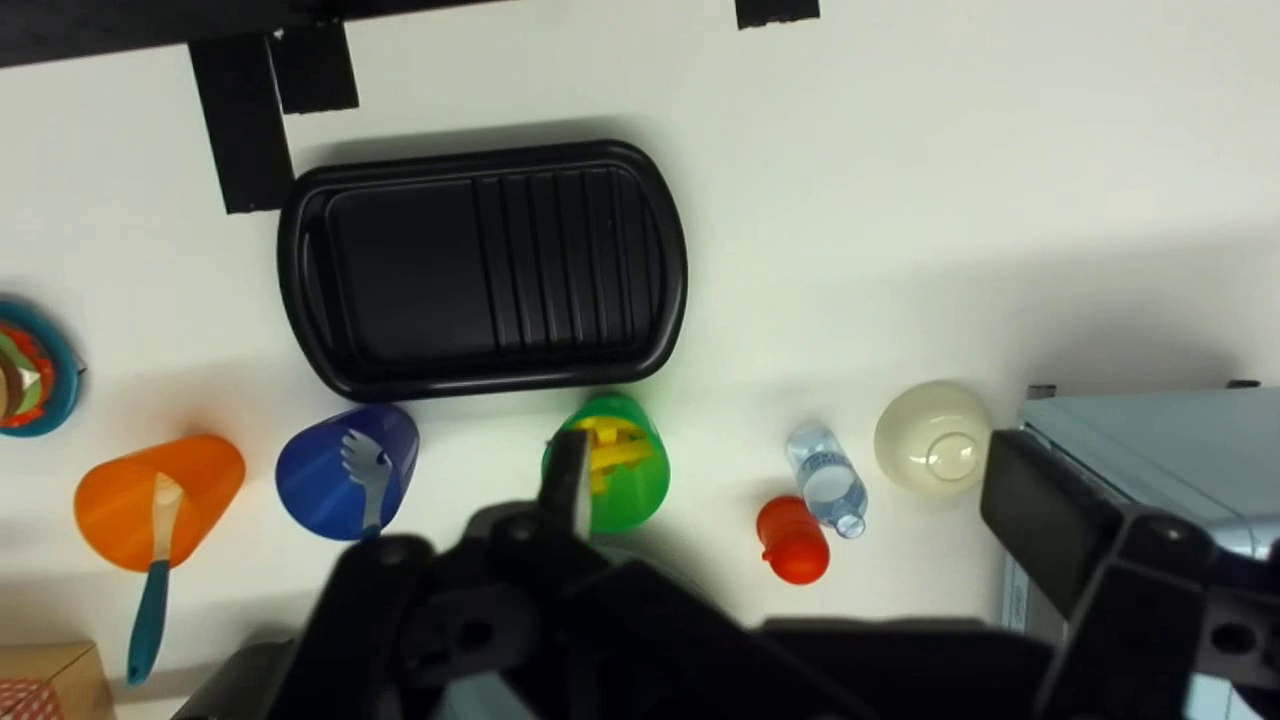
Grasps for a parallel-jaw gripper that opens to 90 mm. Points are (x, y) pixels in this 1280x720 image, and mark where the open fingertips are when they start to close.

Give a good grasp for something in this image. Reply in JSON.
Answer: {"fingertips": [[900, 494], [956, 378]]}

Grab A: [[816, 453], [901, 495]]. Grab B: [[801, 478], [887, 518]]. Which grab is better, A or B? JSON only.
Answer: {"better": "B", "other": "slips"}

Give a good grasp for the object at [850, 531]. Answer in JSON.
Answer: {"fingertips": [[799, 521], [882, 487]]}

